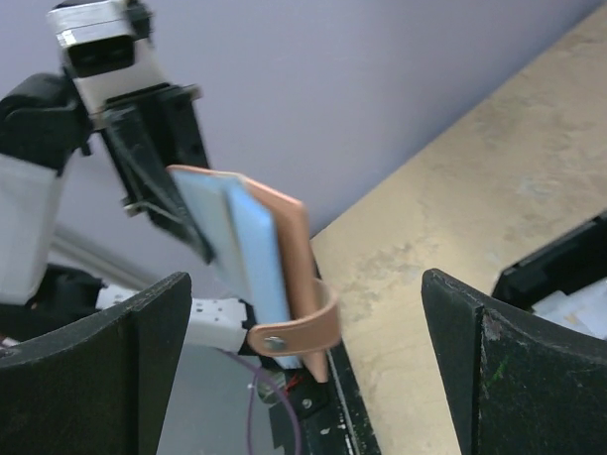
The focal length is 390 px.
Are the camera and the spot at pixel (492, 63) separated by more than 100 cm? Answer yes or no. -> no
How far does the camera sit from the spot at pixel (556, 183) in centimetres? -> 52.6
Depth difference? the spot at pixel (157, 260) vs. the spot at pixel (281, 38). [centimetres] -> 21.3
